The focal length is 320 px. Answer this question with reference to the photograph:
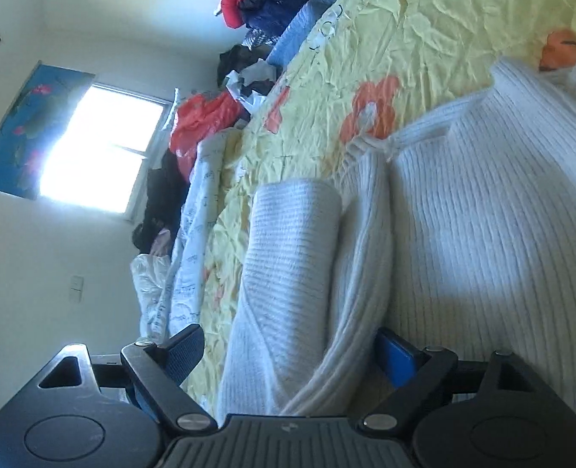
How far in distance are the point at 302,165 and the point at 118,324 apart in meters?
2.113

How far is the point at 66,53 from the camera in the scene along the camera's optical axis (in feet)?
6.740

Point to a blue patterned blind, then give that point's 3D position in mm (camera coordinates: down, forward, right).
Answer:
(32, 114), at (-1044, 1868, -2115)

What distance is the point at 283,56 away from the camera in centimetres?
78.1

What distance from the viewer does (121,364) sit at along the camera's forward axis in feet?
0.265

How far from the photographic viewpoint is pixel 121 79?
2.292 m

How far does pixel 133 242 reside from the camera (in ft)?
4.063

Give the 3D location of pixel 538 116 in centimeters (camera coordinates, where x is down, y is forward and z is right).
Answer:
(-5.8, 10.8, 11.8)

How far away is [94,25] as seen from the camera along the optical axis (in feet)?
6.832

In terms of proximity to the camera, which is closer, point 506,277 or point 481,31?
point 506,277

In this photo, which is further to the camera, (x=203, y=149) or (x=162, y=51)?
(x=162, y=51)

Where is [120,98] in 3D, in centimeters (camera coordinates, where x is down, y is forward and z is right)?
(-118.8, 228.3, -142.9)

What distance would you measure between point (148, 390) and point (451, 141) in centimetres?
17.2

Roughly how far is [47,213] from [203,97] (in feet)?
5.803

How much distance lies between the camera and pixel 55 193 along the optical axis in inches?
76.16

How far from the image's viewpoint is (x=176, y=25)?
2.200 meters

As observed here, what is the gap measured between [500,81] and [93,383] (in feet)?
0.716

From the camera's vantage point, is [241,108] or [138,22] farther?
[138,22]
